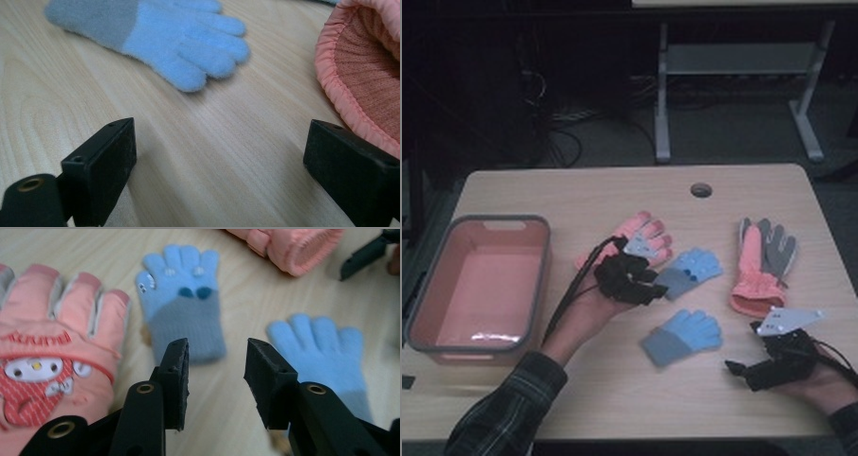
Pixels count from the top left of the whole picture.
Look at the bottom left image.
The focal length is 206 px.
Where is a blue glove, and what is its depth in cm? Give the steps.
Position in the image: (184, 300)
Edge pixels: (141, 308), (218, 301)
Size in pixels = sqrt((218 - 141)^2 + (308 - 301)^2) = 77 px
Physical size ≈ 6.8 cm
Distance = focal length * physical size / size in pixels = 206 * 6.8 / 77 = 18.2 cm
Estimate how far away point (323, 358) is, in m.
0.159
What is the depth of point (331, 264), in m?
0.219
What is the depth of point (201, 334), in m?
0.158
